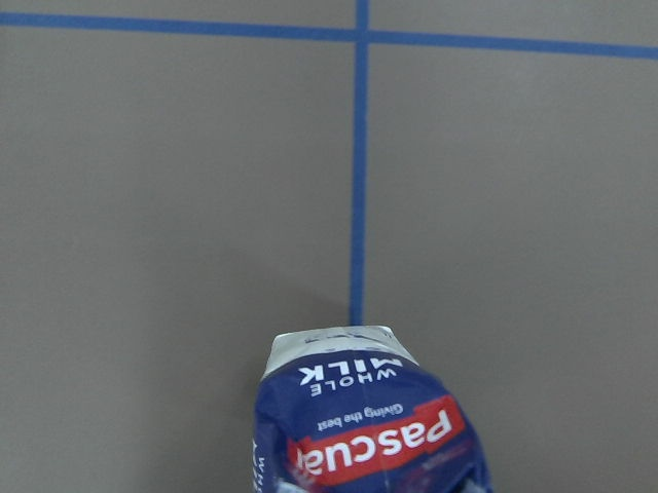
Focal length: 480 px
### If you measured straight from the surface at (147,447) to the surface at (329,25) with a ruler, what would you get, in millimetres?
Roughly 326 mm.

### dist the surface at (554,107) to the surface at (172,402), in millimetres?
Roughly 351 mm.

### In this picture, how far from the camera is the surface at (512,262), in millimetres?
Roughly 349 mm.

